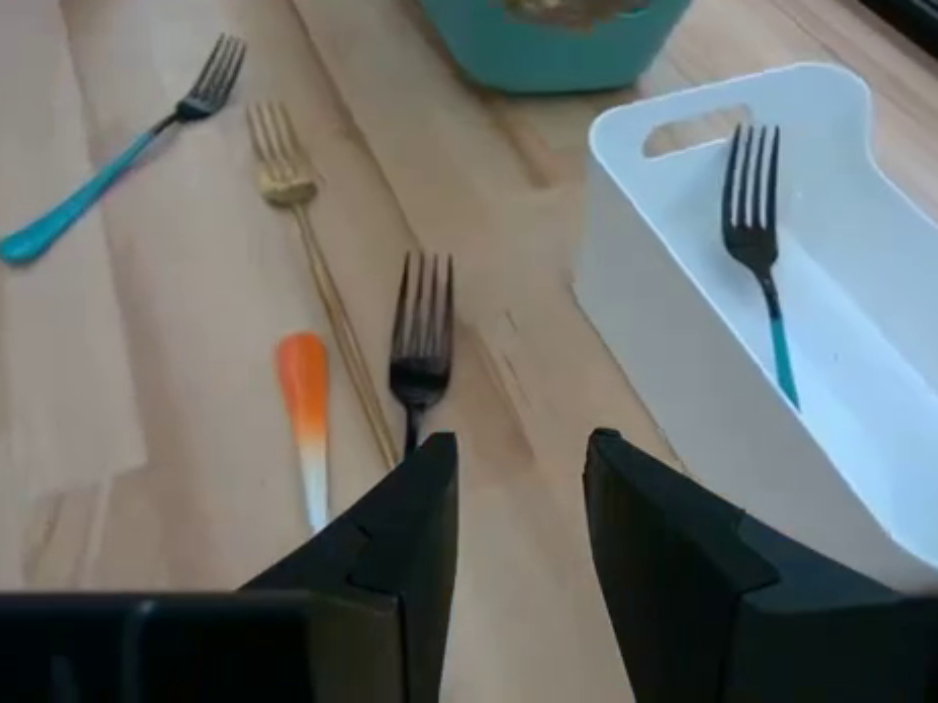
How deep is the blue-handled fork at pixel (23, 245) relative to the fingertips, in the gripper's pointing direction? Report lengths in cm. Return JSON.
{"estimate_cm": 20.1}
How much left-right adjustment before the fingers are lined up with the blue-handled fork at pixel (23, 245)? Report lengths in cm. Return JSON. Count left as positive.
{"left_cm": 21.6}
